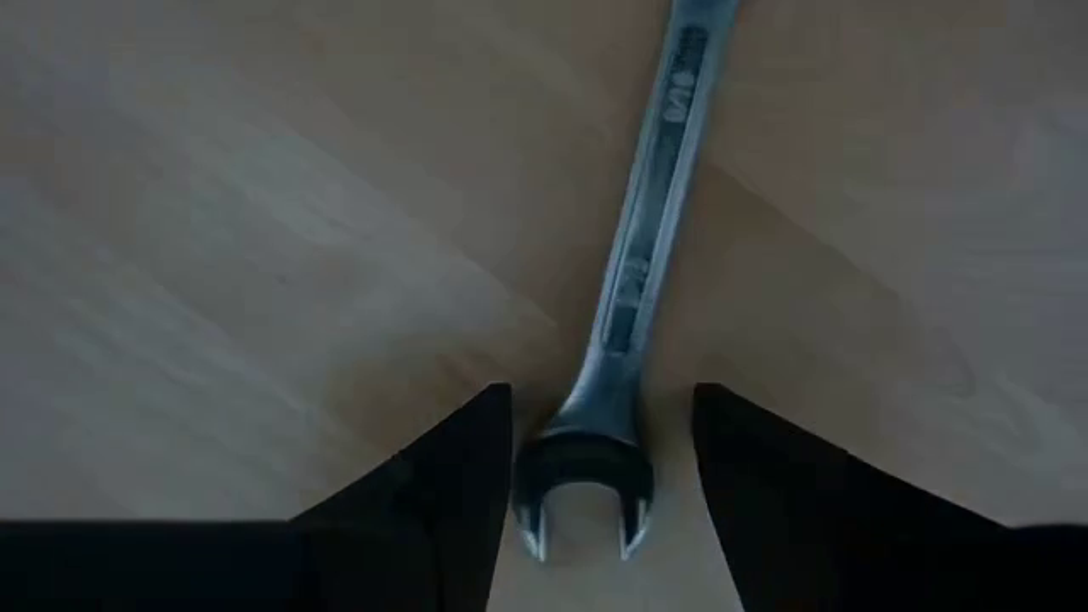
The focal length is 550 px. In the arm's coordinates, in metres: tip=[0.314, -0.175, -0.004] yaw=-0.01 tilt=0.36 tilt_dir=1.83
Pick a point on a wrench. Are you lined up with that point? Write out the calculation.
Wrench: at (638, 291)
Spot straight below the gripper: (601, 402)
Offset right in the image ≈ 0.007 m
Offset up in the image ≈ 0.022 m
Image right, in the arm's axes = (cos(yaw), sin(yaw)) = (cos(-0.01), sin(-0.01)) = (1.000, -0.010)
Image up, in the arm's axes = (-sin(yaw), cos(yaw)) = (0.010, 1.000)
Move = offset right · image right + offset up · image up = 0.007 · (1.000, -0.010) + 0.022 · (0.010, 1.000) = (0.007, 0.022) m
New position = tip + move = (0.314, -0.175) + (0.007, 0.022) = (0.321, -0.153) m
Length of the move = √(0.007² + 0.022²) = 0.023 m
Lined up (within 0.02 m)? 0.023 ≥ 0.02, so no
